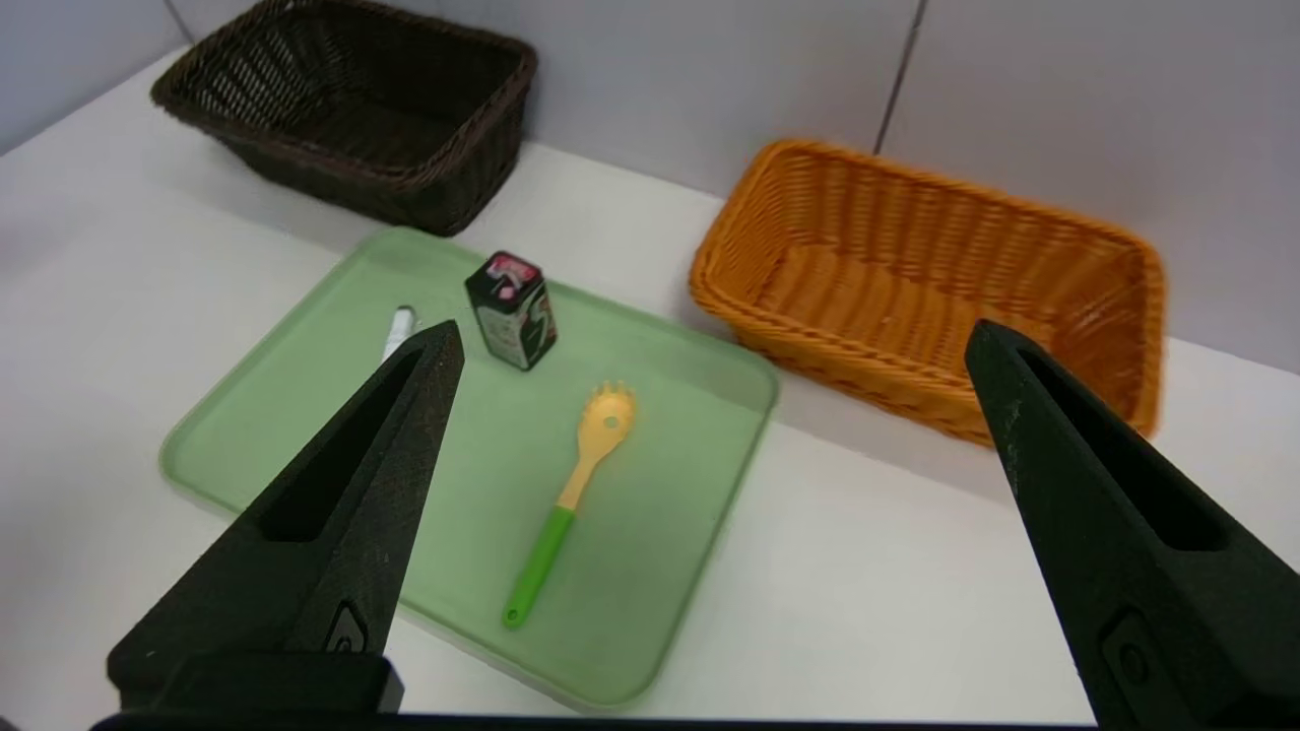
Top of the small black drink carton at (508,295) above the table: 8.0 cm
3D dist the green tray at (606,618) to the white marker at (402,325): 26.9 cm
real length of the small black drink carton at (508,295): 8.5 cm
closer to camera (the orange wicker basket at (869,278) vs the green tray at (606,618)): the green tray
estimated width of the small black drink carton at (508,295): 5.1 cm
